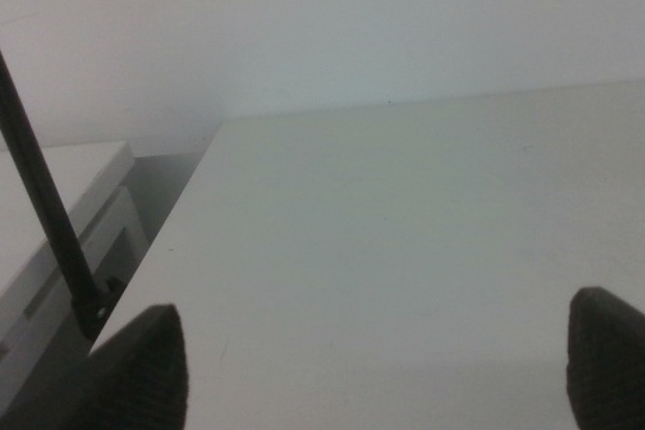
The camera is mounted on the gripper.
| gripper tip distance to the thin black rod located at <14, 138> (centimeters) | 38.9 |
